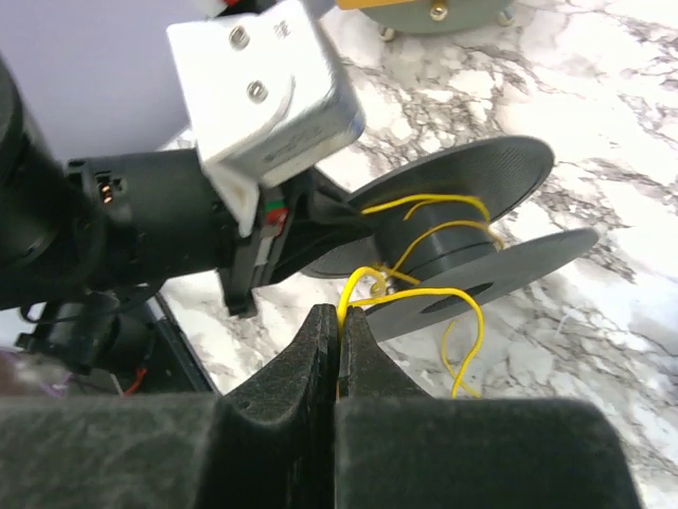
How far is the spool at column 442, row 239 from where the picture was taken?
About 29.0cm
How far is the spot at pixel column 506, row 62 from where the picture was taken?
About 54.6cm
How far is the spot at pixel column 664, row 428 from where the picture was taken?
About 35.7cm
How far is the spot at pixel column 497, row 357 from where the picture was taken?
About 41.8cm
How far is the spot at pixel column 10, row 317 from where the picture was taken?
About 39.0cm
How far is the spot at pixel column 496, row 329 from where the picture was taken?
About 42.8cm
